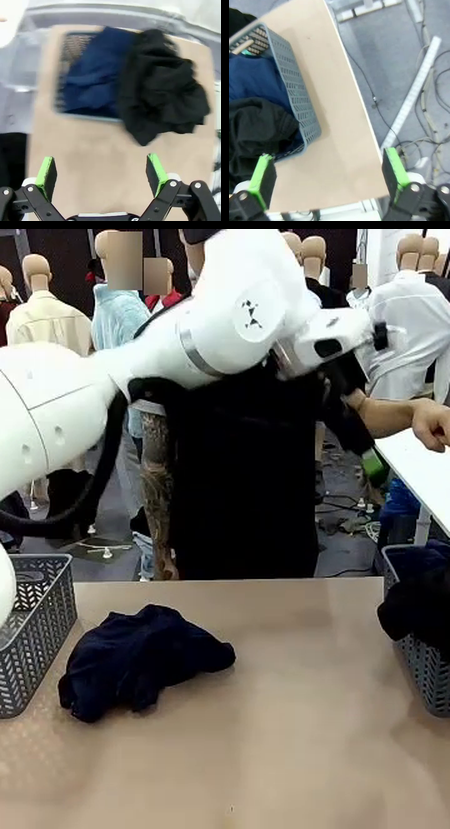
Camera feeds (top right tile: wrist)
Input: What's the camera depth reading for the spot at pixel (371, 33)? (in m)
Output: 1.30 m.
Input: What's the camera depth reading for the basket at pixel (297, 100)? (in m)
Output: 0.39 m.
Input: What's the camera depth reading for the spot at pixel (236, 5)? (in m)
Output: 1.56 m.
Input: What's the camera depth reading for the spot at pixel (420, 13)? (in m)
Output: 1.20 m.
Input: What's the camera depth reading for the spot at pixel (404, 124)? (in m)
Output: 1.30 m.
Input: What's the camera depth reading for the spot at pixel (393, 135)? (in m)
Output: 1.32 m.
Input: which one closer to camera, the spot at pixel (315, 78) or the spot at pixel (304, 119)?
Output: The spot at pixel (304, 119).
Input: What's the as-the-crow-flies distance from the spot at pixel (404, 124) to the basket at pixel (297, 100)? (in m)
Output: 1.07 m.
